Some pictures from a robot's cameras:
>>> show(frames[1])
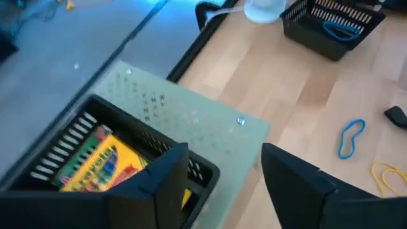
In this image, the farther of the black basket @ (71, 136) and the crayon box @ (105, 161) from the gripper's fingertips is the black basket.
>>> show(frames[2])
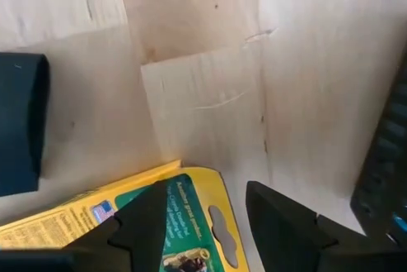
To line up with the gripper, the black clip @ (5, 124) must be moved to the right in this image.
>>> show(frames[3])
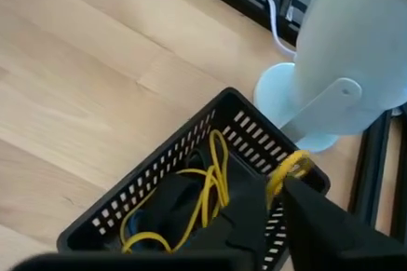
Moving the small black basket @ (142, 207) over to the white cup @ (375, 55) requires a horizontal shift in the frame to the right.
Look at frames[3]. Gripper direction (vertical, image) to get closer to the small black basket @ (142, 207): down.
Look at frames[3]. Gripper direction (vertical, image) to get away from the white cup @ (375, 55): down.
